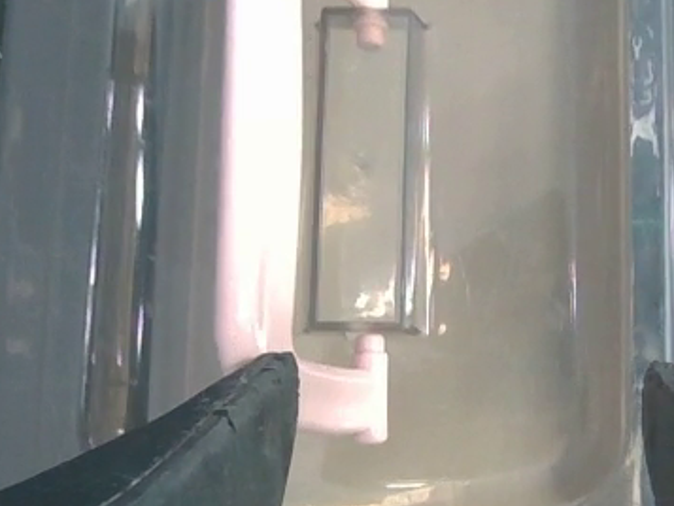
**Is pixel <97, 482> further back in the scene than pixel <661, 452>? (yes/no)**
no

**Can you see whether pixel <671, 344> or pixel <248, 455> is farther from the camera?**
pixel <671, 344>

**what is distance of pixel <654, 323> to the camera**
approx. 18.4 centimeters

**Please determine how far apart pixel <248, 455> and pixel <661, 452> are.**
approx. 6.5 centimeters

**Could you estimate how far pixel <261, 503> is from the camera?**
approx. 13.1 centimeters

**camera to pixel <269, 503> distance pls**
approx. 13.5 centimeters

